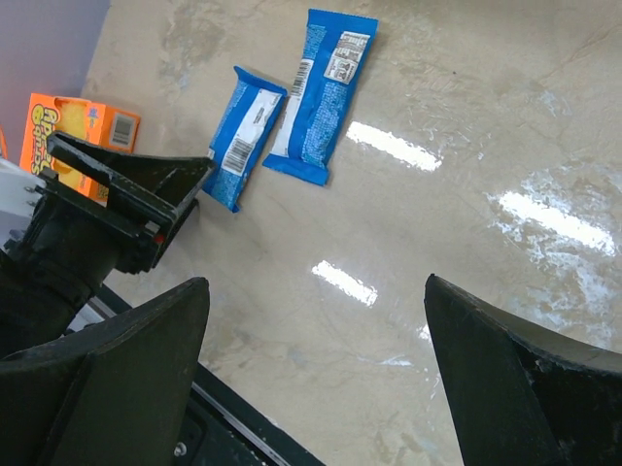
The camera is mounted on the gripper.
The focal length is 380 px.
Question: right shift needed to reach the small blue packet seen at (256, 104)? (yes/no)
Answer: no

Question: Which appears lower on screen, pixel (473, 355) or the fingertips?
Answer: In the image, pixel (473, 355) appears lower than the fingertips.

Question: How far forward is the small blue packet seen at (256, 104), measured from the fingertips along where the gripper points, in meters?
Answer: That'd be 0.229 m.

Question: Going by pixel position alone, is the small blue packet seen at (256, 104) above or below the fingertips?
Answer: The small blue packet seen at (256, 104) appears above the fingertips in the frame.

